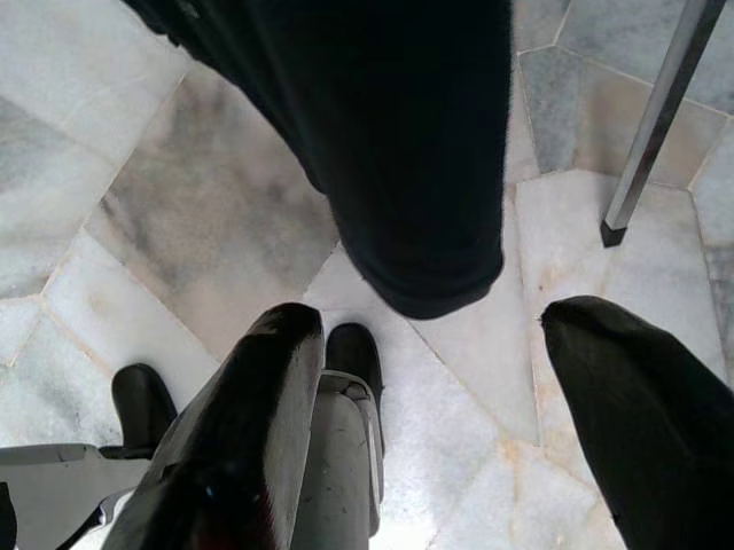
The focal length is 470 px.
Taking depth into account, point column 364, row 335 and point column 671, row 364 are 555 mm apart.
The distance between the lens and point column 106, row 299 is 640 mm.
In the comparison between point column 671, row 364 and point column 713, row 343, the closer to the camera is point column 671, row 364.
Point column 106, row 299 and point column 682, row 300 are 787 mm apart.
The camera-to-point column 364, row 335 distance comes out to 616 mm.
